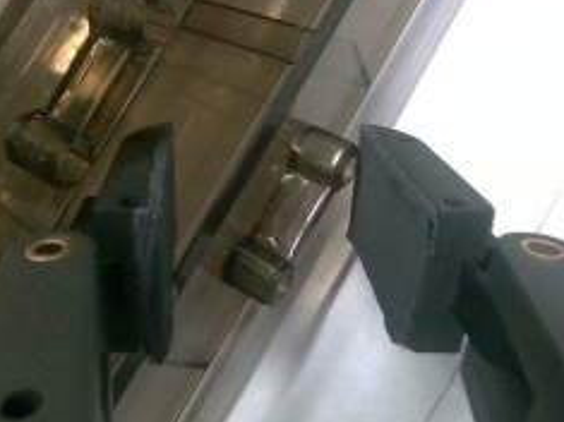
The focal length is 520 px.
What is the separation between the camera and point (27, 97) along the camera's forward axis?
0.077 meters

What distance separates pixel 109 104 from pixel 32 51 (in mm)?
14

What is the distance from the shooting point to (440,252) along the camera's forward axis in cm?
7.3

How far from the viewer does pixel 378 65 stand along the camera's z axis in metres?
0.108

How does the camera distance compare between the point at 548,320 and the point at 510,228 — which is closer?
the point at 548,320

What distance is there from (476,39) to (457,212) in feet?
0.208

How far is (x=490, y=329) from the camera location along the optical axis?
0.068 meters

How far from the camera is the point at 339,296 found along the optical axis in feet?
0.362

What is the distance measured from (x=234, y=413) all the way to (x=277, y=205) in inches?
1.75

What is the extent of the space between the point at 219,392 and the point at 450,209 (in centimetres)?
6.0

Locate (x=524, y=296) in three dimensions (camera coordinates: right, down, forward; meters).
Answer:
(0.028, 0.010, 0.062)

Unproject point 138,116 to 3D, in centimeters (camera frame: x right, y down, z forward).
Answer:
(-2.7, -1.7, 9.4)

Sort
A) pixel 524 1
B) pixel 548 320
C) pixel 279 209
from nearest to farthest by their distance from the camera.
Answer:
pixel 548 320
pixel 279 209
pixel 524 1

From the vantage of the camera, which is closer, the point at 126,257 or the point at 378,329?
the point at 126,257

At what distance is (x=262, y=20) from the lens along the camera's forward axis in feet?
0.338

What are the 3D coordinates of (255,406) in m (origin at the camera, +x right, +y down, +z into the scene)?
(-0.006, 0.041, 0.109)

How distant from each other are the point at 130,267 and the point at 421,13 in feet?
0.260

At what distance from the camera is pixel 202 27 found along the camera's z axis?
0.105m

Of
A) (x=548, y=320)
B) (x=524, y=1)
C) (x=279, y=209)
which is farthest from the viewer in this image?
(x=524, y=1)

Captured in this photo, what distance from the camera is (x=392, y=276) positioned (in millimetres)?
84

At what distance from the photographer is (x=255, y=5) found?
0.104 metres

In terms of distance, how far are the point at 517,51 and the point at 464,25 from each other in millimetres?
12

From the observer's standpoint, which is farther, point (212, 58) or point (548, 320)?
point (212, 58)
